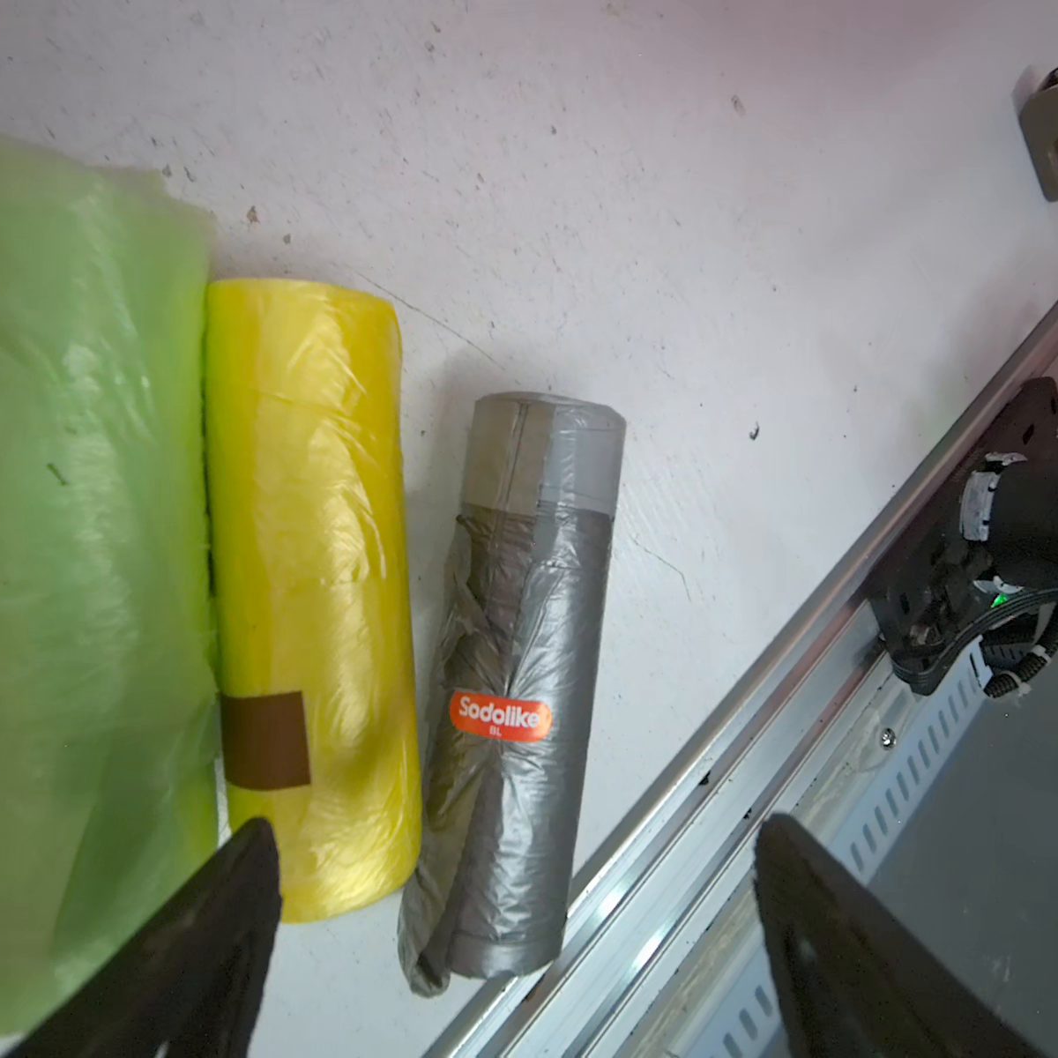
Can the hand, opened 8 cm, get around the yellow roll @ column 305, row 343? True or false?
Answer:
True.
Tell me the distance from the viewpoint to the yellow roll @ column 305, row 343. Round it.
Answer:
From the lens, the yellow roll @ column 305, row 343 is about 12 cm away.
